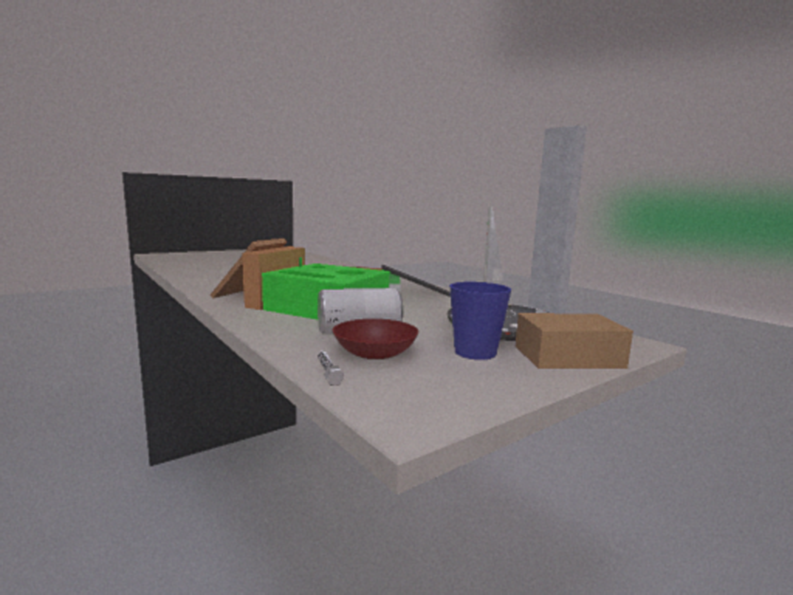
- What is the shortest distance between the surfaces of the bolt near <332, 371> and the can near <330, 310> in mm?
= 93
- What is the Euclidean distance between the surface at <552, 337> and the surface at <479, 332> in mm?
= 88
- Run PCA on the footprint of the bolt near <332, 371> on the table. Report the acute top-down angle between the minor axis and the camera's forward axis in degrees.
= 70
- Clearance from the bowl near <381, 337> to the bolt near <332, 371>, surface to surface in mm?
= 22
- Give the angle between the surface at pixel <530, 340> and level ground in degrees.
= 90
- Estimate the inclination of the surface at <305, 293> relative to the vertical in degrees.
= 0
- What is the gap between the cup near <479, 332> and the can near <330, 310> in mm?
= 87
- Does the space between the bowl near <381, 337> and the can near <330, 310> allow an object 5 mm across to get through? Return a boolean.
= true
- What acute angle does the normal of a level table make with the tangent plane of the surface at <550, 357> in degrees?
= 0
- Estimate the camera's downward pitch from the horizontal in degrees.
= 12
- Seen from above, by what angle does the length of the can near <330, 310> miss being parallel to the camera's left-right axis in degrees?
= 15
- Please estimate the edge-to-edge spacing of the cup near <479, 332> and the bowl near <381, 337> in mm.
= 47
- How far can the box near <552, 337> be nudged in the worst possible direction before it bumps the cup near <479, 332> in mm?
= 29
